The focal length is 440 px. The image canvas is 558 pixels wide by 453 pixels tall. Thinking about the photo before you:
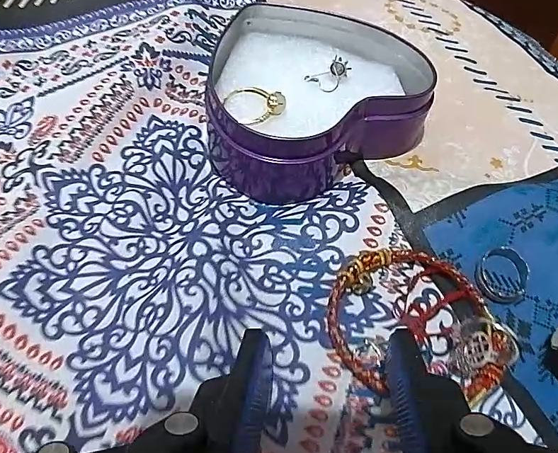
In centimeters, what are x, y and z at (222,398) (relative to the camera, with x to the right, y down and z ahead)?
(-1.3, 3.7, 8.9)

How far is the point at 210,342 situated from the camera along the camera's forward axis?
128 millimetres

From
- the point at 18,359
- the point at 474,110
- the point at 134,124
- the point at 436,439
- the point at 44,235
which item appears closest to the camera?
the point at 436,439

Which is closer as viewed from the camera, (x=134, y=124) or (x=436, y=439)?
(x=436, y=439)

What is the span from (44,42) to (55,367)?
0.588 ft

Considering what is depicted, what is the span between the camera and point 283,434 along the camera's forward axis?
113 mm

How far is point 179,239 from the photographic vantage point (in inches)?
6.10

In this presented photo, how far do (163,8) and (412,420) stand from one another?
0.23m

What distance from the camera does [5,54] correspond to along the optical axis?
188 millimetres

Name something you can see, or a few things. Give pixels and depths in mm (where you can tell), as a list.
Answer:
- purple heart-shaped tin [323, 146]: 154 mm
- gold ring [255, 105]
- silver band ring [503, 274]

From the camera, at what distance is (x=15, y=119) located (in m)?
0.18

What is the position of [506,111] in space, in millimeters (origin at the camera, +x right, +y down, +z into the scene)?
(121, -63, 206)

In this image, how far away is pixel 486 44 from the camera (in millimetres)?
247

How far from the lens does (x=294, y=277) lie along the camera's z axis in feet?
0.50

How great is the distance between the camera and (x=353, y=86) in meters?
0.19

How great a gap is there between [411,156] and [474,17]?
17.0 cm

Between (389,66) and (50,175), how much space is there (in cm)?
15.9

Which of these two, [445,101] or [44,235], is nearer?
[44,235]
